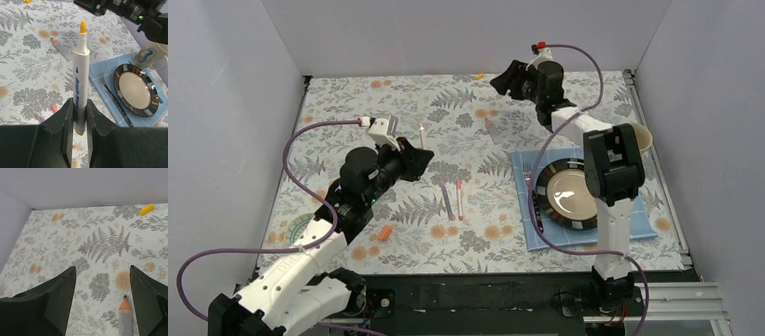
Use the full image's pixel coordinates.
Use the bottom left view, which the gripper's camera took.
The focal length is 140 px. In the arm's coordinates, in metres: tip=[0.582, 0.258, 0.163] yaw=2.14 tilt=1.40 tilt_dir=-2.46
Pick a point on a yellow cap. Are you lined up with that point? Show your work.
Yellow cap: pixel (146, 210)
Going straight down, the gripper lands at: (146, 292)
Gap right in the image ≈ 0.028 m
Gap up in the image ≈ 0.172 m
Image right, in the arm's axes = (cos(yaw), sin(yaw)) = (cos(2.14), sin(2.14)) = (-0.539, 0.842)
Image up, in the arm's axes = (-sin(yaw), cos(yaw)) = (-0.842, -0.539)
Move = gap right × image right + gap up × image up = 0.028 × (-0.539, 0.842) + 0.172 × (-0.842, -0.539) = (-0.160, -0.069) m
Goal = tip + move = (0.582, 0.258) + (-0.160, -0.069) = (0.422, 0.189) m
Distance to move = √((-0.160)² + (-0.069)²) = 0.174 m
Lined up (within 0.02 m)? 0.174 ≥ 0.02, so no
